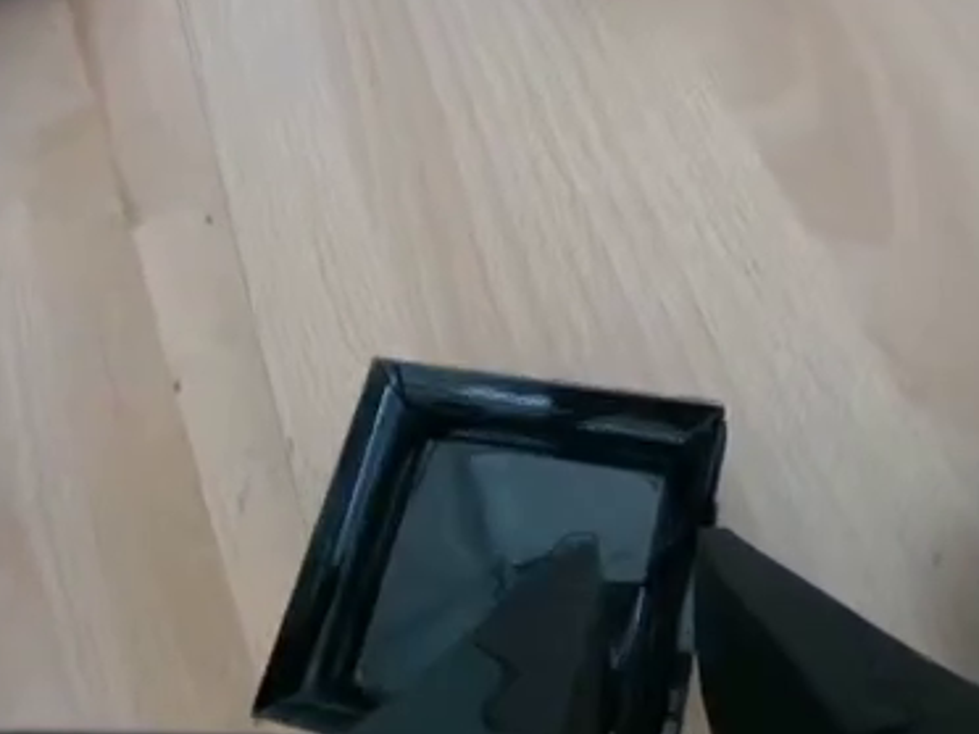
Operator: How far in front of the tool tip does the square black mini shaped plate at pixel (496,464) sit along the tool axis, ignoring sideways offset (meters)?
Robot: approx. 0.036m
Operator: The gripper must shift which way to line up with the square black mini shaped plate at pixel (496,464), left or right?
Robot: left
